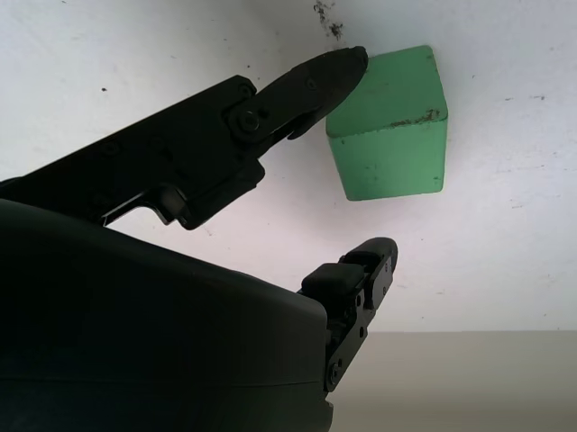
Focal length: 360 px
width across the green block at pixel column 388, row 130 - 5 cm
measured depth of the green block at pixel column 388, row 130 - 14 cm
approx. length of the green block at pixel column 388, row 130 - 6 cm
